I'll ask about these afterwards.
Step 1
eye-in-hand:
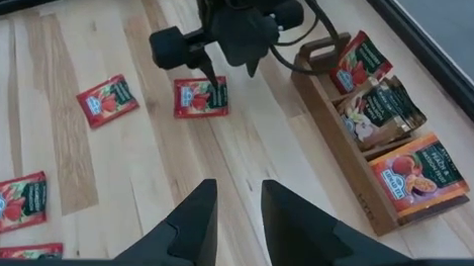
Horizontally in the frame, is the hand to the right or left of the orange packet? Left
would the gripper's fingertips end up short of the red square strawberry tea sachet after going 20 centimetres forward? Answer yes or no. Yes
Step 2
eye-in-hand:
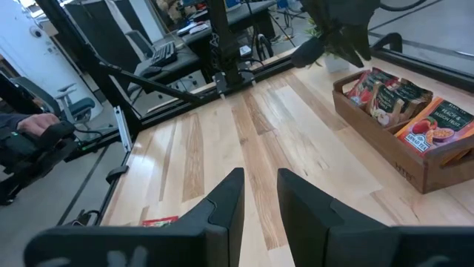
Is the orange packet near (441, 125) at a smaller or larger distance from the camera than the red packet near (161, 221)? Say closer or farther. Closer
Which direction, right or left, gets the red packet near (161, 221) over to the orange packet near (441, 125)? Right
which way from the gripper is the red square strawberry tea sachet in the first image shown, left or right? Left
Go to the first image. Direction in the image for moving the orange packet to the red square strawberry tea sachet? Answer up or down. Up
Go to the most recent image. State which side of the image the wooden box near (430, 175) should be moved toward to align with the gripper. Left
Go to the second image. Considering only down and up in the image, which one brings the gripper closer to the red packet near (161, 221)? Down
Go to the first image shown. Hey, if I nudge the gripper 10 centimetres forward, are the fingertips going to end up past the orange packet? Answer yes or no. No
